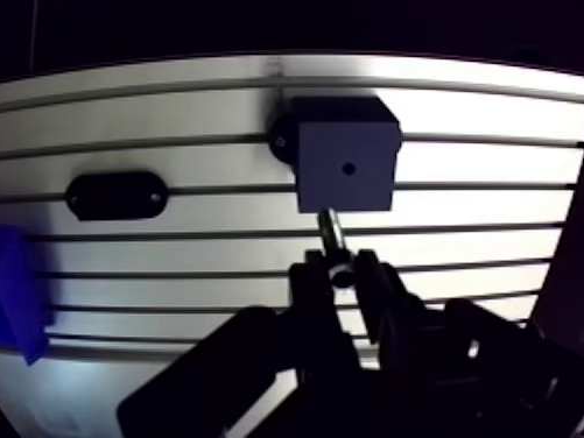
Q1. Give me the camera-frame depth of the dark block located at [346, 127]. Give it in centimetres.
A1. 31.5cm

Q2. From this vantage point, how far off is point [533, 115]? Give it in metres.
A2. 0.387m

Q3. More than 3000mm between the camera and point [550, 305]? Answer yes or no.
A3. no

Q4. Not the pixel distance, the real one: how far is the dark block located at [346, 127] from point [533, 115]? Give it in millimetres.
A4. 215mm

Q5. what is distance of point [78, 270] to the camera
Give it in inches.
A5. 17.8in

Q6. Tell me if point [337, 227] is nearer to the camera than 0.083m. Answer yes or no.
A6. no

